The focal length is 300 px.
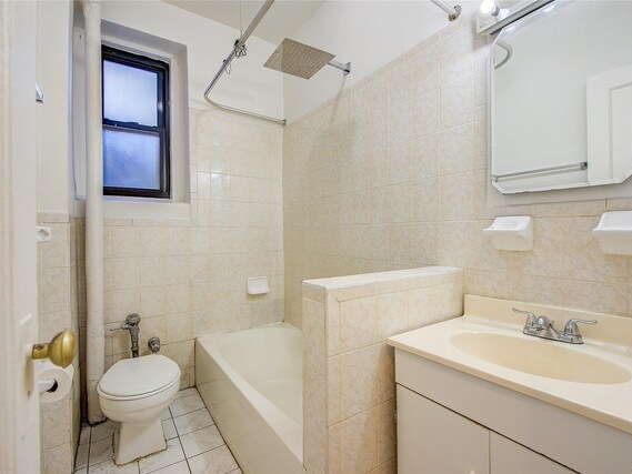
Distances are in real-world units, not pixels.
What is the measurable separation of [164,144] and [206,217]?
0.67 m

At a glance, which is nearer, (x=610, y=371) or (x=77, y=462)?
(x=610, y=371)

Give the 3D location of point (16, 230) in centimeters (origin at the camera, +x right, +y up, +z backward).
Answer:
(-33, 1, -34)

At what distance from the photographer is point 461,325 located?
122cm

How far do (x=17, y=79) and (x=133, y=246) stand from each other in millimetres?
1988

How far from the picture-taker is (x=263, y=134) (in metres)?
2.61

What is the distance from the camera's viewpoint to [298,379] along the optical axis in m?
2.21

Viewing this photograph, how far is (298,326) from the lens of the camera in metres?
2.53

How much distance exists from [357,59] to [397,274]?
4.84 feet

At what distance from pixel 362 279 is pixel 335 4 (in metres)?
2.02

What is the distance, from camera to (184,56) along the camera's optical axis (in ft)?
7.71

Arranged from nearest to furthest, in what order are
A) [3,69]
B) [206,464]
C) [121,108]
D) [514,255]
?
[3,69], [514,255], [206,464], [121,108]

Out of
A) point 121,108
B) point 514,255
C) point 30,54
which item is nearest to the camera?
point 30,54

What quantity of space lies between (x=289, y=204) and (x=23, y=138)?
2.27 meters

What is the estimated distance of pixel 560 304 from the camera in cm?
109

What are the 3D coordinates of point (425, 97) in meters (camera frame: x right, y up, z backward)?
(0.56, 0.71, -1.51)

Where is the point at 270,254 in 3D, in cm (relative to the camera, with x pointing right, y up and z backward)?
(-40, -16, -266)

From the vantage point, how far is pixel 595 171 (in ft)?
3.26

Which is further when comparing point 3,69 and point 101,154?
point 101,154

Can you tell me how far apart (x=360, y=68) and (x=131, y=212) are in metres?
1.83

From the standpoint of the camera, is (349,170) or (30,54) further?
(349,170)

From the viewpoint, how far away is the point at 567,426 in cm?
68

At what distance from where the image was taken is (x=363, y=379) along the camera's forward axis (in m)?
1.05
